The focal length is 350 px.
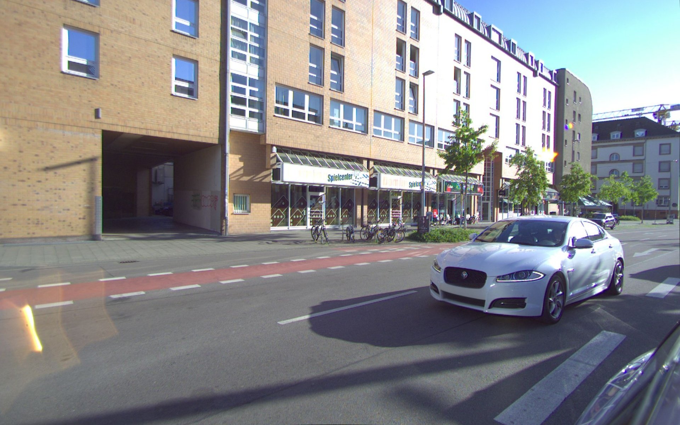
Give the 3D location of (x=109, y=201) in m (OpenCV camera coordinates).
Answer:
(-16.63, -0.50, 25.87)

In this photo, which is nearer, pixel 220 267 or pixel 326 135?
pixel 220 267

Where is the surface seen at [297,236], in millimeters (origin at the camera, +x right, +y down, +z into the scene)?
(-1898, 1355, 17699)

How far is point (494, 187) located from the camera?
1472 inches

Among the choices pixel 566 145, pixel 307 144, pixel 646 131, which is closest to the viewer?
pixel 307 144

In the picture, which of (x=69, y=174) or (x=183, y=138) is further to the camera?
(x=183, y=138)

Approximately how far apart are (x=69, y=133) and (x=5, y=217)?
11.6ft

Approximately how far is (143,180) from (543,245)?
3170 cm

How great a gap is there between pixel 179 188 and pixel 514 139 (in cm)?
3397

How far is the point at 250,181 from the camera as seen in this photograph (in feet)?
62.5

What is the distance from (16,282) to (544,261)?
9624mm

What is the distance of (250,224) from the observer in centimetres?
1906

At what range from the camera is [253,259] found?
1069 cm

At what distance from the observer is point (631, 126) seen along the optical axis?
2784 inches

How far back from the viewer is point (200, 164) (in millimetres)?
19651

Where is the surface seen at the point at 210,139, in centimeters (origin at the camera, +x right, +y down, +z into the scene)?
(-600, -318, 1690)

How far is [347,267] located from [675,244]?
56.3ft

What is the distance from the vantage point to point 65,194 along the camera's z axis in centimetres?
1338

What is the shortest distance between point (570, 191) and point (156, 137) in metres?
34.8

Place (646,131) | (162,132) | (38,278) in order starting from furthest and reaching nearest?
(646,131) → (162,132) → (38,278)

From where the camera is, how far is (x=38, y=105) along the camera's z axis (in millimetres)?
12833

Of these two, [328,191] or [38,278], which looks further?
[328,191]

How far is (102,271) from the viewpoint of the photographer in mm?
8473
